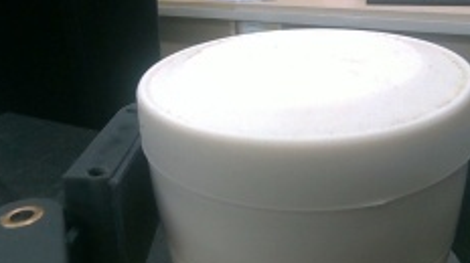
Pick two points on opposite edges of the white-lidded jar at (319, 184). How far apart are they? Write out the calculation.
Real size ≈ 5.0 cm
Edge pixels: (154, 184), (462, 184)
Size in the image = 462 − 154 = 308 px
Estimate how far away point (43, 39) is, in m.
1.44
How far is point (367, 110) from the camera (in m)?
0.07
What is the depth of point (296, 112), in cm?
6.6
